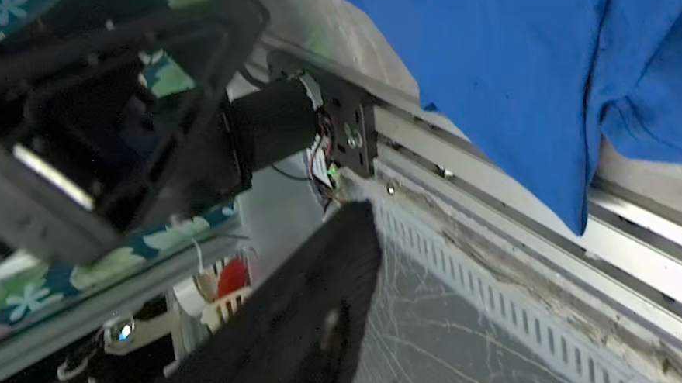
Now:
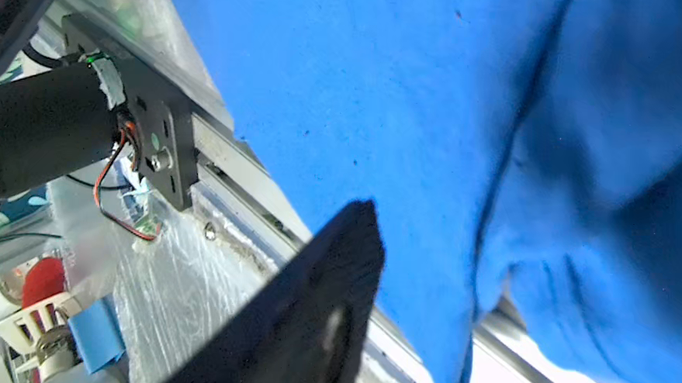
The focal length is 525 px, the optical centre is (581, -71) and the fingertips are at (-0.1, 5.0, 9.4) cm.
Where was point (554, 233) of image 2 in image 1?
[622, 79]
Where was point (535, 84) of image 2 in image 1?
[607, 7]
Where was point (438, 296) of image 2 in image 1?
[564, 149]
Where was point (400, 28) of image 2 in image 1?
[541, 2]
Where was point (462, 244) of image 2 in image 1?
[576, 107]
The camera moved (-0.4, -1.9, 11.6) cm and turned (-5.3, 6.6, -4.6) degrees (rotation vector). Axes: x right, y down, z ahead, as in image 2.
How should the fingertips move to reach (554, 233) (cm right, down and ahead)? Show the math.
In image 1: (622, 79)
Lens distortion: small
Corrected for the turn = (622, 79) rotated by (5.3, -6.6, 4.6) degrees = (551, 28)
Shift in y = 28 - 233 = -205 px
Pixels from centre = 28 - (-71) = 99 px
Depth = (focal length * move down - pixels from centre * move ahead) / shift = (525 * (-1.9) - 99 * 11.6) / (-205) = (-997.5 - 1148.4) / (-205) = -2145.9 / (-205) = 10.5 cm
Right of the camera ≈ -0.6 cm
Down from the camera ≈ 5.7 cm
From the fingertips = (right, down, depth) - fingertips = (-0.6, 5.7, 10.5) - (-0.1, 5.0, 9.4) = (-0.5, 0.7, 1.1) cm
Between the fingers? maybe
